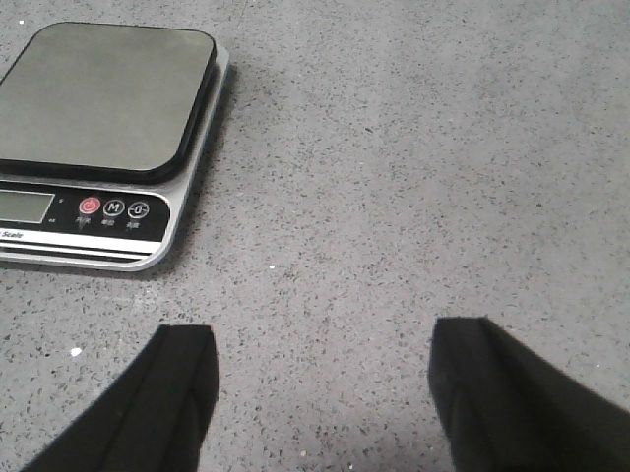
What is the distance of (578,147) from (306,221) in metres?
0.21

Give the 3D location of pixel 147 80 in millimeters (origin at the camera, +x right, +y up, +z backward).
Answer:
(-113, 99, -334)

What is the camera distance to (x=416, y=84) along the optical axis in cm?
39.4

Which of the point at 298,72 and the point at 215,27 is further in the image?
the point at 215,27

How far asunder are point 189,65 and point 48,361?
0.690ft

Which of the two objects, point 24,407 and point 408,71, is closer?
point 24,407

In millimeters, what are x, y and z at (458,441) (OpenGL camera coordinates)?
(26, -39, -88)

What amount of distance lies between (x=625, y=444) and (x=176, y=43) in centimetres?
36.2

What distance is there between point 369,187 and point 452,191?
56mm

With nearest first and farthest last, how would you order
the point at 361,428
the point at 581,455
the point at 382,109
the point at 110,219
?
the point at 581,455
the point at 361,428
the point at 110,219
the point at 382,109

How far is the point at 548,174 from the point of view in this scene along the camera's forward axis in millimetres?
338

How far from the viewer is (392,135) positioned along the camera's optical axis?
359 mm

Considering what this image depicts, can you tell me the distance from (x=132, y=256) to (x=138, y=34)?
0.611 feet

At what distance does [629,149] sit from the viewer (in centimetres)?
35.3

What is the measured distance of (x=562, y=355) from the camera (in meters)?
0.26

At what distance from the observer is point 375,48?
421mm

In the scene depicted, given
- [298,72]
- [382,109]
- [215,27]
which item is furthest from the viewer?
[215,27]

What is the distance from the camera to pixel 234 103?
0.38m

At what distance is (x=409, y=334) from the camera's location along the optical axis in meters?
0.27

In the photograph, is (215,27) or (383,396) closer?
(383,396)

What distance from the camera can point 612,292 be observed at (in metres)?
0.28

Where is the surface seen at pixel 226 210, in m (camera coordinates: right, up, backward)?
(-0.055, 0.009, -0.315)

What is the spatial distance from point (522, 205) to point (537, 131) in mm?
76
